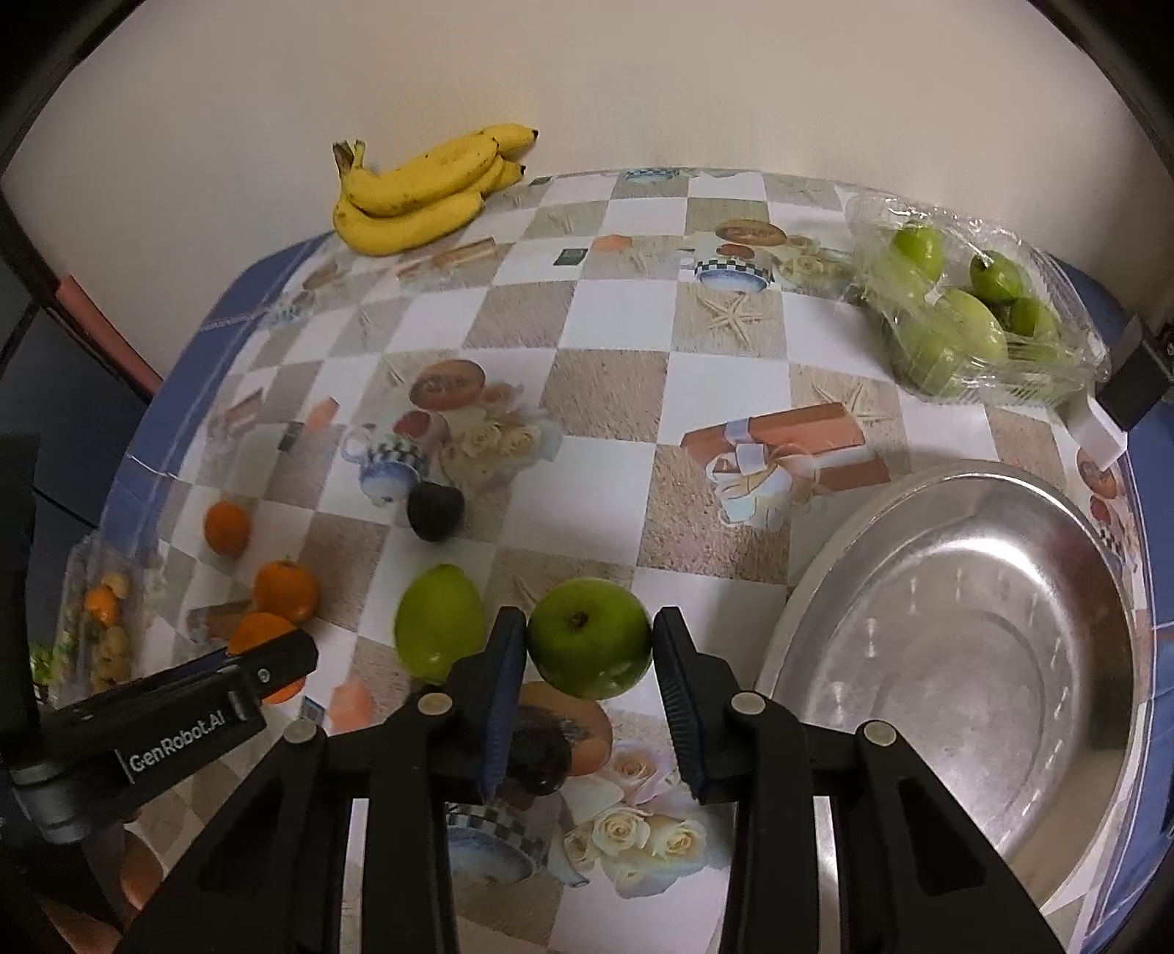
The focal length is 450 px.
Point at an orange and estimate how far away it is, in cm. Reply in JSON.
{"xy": [283, 588], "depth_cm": 19.3}
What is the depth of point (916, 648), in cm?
14.8
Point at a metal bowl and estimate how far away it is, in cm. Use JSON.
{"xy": [963, 614], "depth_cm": 14.6}
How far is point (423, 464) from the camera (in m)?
0.24
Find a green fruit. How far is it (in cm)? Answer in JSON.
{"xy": [588, 634], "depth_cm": 11.1}
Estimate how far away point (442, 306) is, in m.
0.30
